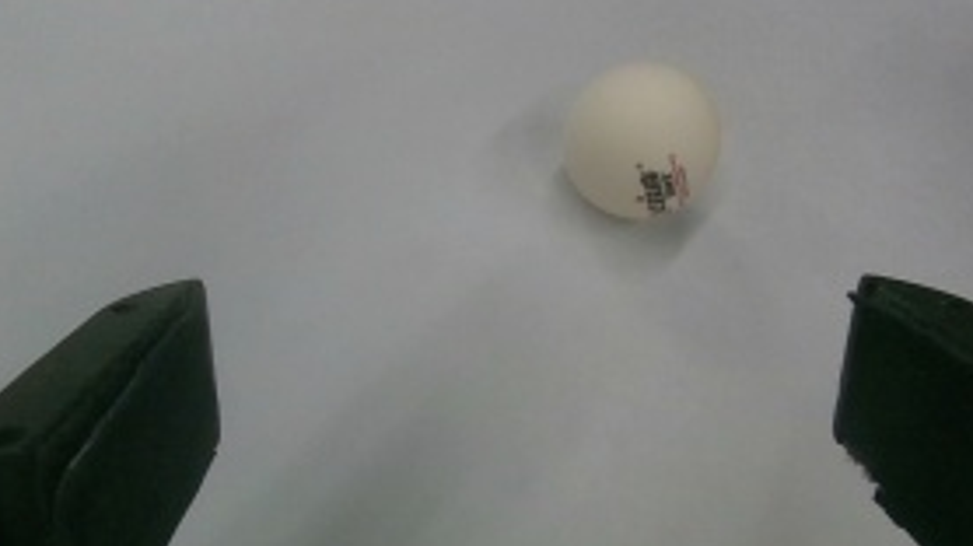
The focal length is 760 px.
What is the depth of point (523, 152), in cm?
21.7
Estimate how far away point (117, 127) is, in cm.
19.7
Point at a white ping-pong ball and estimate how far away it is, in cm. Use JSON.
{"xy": [645, 120], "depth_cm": 18.1}
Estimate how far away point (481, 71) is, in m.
0.234
